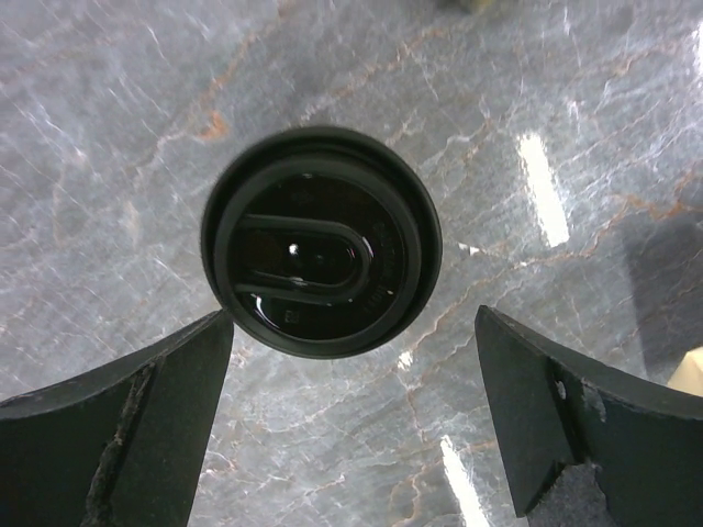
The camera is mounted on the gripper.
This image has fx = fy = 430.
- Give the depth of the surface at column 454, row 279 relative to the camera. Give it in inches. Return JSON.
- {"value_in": 10.1}
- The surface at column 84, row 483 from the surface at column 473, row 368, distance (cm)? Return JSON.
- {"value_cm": 24.0}
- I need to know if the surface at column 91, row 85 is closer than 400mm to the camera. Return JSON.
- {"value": true}
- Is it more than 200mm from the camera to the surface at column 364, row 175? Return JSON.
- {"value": false}
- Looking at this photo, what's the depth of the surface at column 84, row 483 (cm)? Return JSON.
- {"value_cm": 6.9}
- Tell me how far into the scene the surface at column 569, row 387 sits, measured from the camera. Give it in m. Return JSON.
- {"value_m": 0.084}
